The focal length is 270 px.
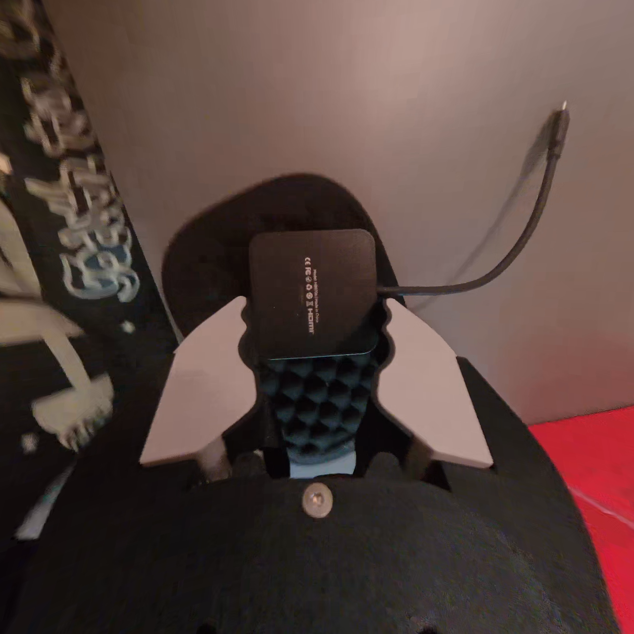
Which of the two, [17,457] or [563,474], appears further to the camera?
[563,474]

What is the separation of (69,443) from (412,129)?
266mm

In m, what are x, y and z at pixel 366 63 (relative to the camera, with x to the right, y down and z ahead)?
(0.026, -0.136, 0.143)

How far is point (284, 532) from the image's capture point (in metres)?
0.046

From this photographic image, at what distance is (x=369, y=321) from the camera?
136 millimetres

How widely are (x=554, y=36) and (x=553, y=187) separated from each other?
0.267ft

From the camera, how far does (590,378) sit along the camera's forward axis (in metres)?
0.230

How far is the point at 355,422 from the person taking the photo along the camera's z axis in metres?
0.179

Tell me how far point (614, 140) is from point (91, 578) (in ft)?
1.013

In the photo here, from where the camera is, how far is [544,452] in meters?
0.063

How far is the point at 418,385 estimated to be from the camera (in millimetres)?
79

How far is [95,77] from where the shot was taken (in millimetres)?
126

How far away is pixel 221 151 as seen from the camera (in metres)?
0.143

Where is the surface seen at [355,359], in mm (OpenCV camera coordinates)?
(24, 27, 168)

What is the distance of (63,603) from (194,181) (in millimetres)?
159

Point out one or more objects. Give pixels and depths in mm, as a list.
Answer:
- grey table [343, 103]: 146 mm
- thin black lead [512, 258]: 157 mm
- free plug [559, 133]: 161 mm
- switch [310, 274]: 131 mm

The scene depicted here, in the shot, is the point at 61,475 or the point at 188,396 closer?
the point at 188,396

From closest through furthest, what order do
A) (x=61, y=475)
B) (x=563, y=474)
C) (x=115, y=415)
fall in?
1. (x=115, y=415)
2. (x=61, y=475)
3. (x=563, y=474)
